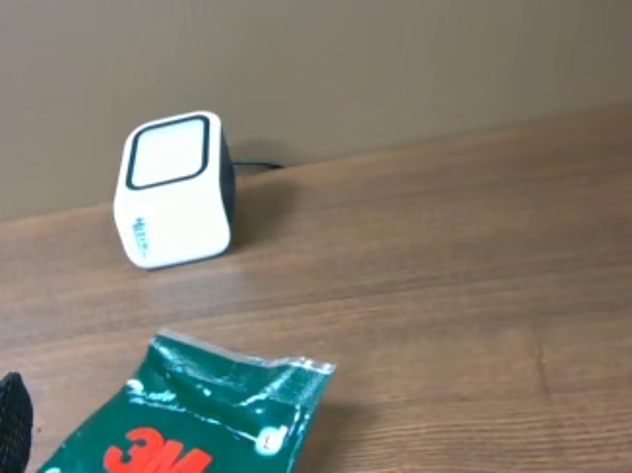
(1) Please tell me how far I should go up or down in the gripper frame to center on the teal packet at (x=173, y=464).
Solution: 18.3 cm down
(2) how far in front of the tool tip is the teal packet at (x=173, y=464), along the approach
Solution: 15.0 cm
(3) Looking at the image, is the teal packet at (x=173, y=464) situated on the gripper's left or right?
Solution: left
